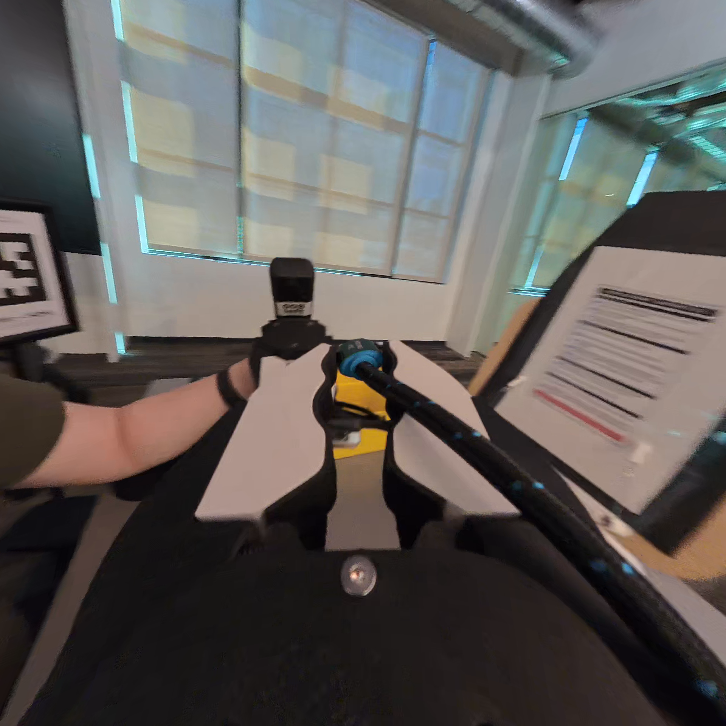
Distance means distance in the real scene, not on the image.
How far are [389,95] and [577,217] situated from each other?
9.974 feet

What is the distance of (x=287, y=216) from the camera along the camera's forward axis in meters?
2.733

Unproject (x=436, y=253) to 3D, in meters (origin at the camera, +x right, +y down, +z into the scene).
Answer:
(0.842, -1.253, 3.486)

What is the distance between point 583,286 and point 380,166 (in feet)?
9.861

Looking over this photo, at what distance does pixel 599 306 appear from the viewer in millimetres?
413

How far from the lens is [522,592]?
1.91 inches

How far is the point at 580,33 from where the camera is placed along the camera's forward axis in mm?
2305

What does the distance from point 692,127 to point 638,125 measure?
625mm

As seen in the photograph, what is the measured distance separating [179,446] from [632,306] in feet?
2.131

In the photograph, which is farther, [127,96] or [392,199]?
[392,199]

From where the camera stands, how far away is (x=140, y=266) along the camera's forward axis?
7.887ft

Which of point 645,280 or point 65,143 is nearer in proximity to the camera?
point 645,280

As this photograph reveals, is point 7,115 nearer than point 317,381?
No

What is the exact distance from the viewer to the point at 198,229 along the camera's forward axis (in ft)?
8.216

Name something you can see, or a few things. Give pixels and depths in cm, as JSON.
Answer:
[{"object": "blue-collared HDMI plug", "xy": [359, 353], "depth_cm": 12.3}]

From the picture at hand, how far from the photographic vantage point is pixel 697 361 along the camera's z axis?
32.2 cm

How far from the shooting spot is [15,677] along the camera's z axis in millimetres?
311

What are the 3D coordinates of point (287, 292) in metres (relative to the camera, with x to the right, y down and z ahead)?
(-0.079, -0.075, 0.321)
